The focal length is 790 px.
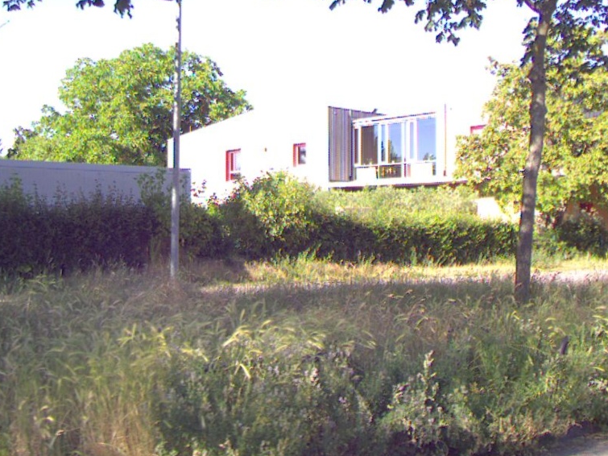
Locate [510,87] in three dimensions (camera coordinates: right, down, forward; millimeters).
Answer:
(6997, -4683, 28670)

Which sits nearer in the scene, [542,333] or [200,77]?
[542,333]

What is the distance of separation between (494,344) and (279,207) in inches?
499

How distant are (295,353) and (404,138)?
39210 mm

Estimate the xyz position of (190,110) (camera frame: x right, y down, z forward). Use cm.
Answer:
(-937, -923, 6416)

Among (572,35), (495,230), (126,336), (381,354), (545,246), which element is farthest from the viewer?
(545,246)

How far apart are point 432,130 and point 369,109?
6.43 meters

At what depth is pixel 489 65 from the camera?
95.0 ft

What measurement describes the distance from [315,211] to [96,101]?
43.8 m

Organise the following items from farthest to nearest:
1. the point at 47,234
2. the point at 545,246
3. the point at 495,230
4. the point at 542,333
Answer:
the point at 545,246
the point at 495,230
the point at 47,234
the point at 542,333

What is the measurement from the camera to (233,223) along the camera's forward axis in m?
19.6

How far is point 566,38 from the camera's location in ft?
42.3

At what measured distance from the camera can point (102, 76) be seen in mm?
57526

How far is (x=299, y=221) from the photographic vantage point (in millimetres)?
19967

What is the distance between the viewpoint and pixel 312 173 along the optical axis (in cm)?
4565

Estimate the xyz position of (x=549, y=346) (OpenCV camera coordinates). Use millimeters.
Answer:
(1974, 933, 6883)

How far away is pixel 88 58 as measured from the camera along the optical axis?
6255cm

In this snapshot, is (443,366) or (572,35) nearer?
(443,366)

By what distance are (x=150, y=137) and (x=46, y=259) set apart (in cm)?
5179

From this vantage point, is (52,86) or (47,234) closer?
(47,234)

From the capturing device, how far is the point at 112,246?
16.9 meters

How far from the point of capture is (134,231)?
17.2 m

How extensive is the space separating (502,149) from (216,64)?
41723 millimetres
